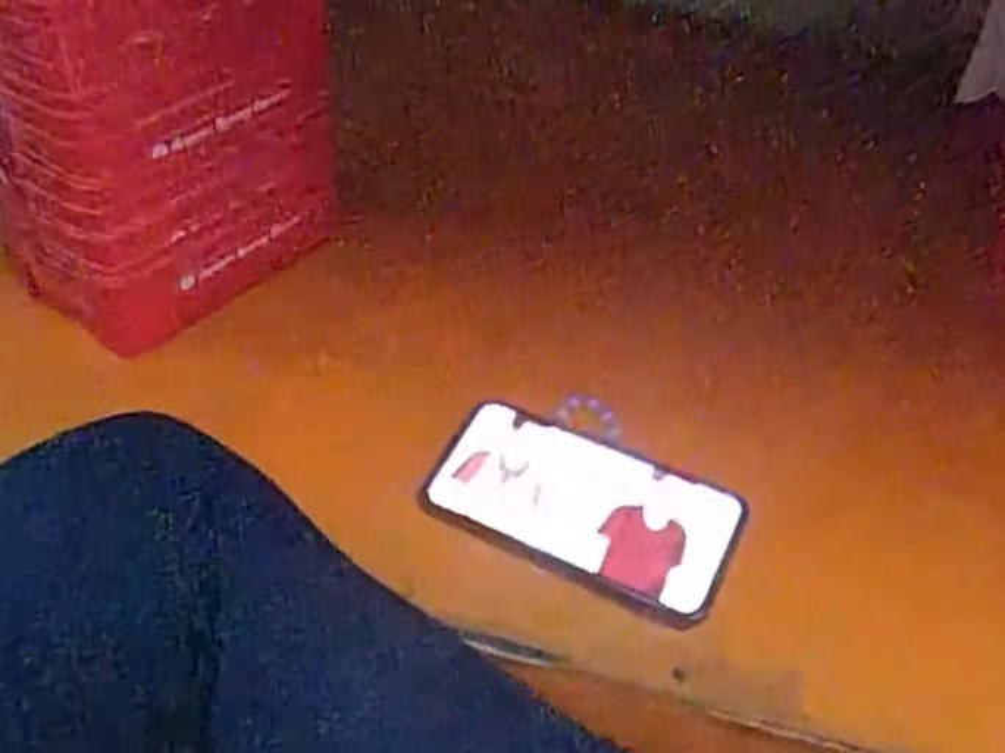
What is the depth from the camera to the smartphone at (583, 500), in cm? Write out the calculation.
Edges: (448, 446), (723, 567)
True size across the line of sight ≈ 16.0 cm
Size in the image = √((723 − 448)² + (567 − 446)²) = 300 px
Focal length ≈ 1000 px
Distance from the camera = focal length × true size ÷ size in the image = 1000 × 16.0 ÷ 300 = 53.3 cm
